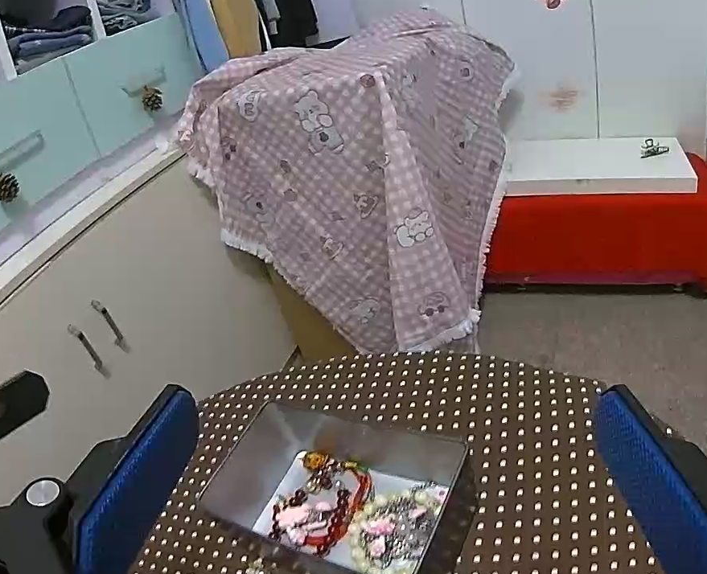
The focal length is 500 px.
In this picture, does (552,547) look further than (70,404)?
No

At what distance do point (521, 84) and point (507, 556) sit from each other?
4.814ft

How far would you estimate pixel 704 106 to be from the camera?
1.188m

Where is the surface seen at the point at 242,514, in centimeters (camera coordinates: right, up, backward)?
(-7.7, -15.6, -30.9)

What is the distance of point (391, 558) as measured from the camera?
0.917 ft

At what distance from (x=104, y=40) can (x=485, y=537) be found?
3.625ft

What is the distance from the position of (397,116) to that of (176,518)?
29.69 inches

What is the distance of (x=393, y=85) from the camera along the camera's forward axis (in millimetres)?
874

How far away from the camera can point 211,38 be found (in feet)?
3.572

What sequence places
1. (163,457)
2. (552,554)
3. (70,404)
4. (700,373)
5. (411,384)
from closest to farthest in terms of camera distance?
(163,457) < (552,554) < (411,384) < (70,404) < (700,373)

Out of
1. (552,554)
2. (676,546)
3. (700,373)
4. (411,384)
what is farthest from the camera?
(700,373)

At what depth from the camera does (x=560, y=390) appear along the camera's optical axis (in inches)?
13.72

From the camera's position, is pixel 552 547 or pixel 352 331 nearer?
pixel 552 547

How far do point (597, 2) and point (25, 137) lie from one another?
1496 millimetres

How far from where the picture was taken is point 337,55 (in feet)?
3.623

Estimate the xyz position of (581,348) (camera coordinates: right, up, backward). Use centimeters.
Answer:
(62.1, -17.6, -125.6)

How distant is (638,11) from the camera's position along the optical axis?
1114 millimetres

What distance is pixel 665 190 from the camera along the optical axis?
1129mm

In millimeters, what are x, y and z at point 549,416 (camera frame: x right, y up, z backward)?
(140, -96, -333)

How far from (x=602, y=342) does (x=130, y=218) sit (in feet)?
3.976

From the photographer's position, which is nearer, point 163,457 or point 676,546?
point 676,546

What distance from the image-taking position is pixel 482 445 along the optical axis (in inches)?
13.14

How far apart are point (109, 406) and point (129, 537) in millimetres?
925
